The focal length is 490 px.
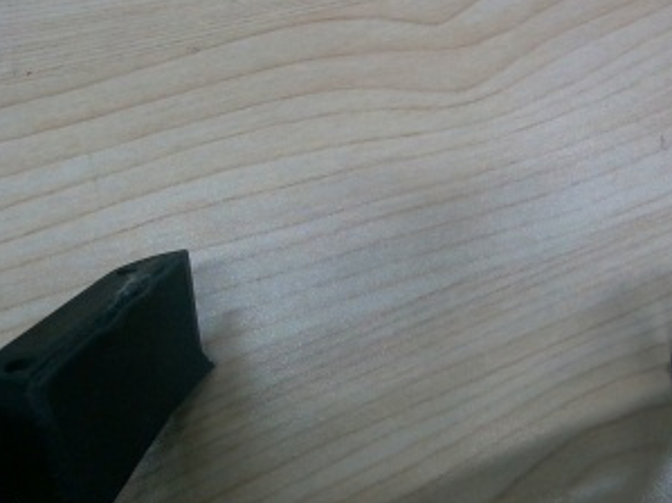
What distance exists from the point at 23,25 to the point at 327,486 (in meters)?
0.147

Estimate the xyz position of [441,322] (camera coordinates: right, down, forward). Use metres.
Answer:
(0.022, 0.015, 0.099)

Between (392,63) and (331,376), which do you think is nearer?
(331,376)

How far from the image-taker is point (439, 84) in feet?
0.409

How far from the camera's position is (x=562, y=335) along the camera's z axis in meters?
0.095

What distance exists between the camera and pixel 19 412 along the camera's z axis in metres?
0.057

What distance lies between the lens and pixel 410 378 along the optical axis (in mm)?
95

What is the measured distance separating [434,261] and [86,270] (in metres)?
0.076

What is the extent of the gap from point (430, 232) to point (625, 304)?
44 mm

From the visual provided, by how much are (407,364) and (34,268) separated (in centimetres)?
8.4

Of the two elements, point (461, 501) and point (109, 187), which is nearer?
point (461, 501)

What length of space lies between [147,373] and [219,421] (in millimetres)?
27

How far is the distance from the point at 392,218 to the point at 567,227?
0.129 feet

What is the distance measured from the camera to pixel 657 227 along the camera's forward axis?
10.2cm

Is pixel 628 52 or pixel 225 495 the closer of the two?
pixel 225 495

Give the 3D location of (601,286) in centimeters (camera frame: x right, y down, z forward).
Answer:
(5.7, 0.7, 9.8)

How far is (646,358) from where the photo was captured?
9.1 centimetres

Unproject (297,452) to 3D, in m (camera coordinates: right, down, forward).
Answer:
(-0.007, 0.038, 0.092)

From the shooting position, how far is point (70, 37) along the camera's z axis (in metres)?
0.143

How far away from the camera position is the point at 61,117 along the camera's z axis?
0.429 ft

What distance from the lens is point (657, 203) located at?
0.104 metres
